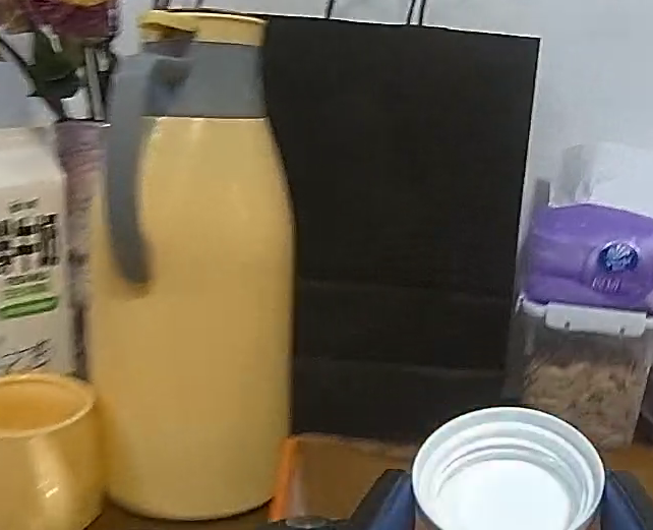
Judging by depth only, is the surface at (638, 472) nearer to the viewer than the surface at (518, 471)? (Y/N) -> N
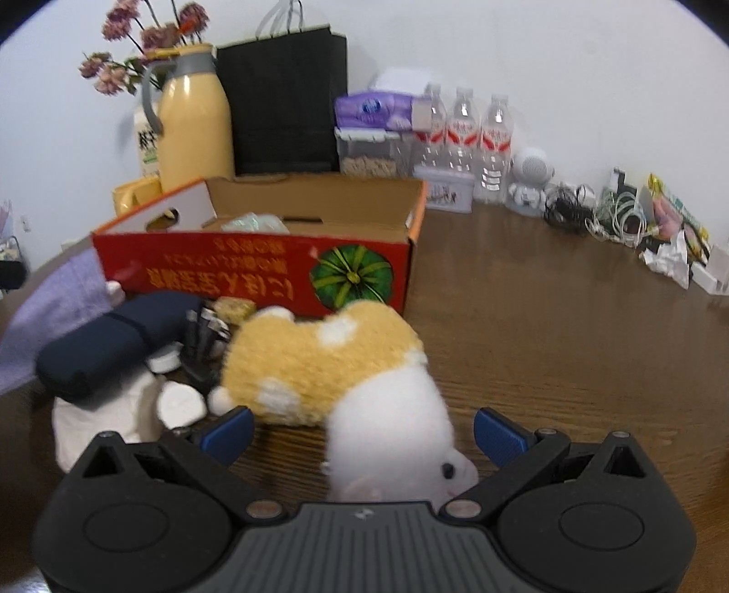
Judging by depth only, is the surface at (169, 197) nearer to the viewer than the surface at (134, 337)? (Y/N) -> N
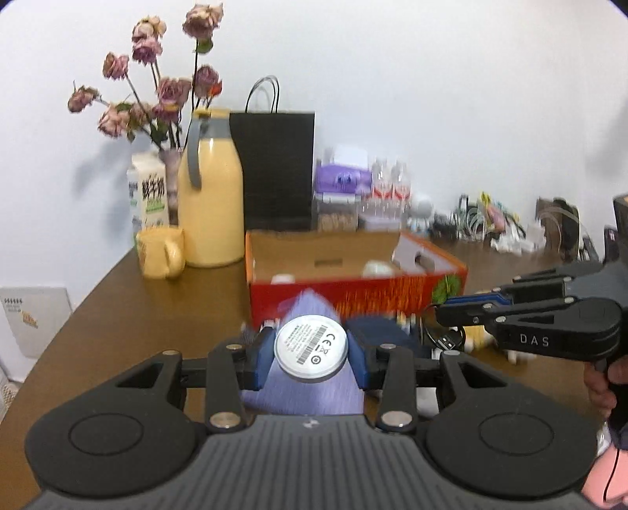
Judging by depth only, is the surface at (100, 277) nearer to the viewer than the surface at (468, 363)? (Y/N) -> N
